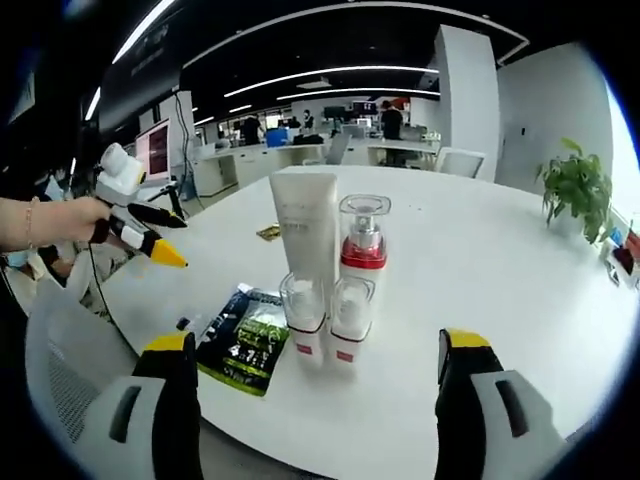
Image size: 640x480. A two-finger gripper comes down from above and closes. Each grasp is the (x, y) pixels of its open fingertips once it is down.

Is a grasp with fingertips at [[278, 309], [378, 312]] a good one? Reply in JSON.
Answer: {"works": true}

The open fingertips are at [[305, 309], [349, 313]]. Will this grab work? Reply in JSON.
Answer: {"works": false, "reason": "too_narrow"}

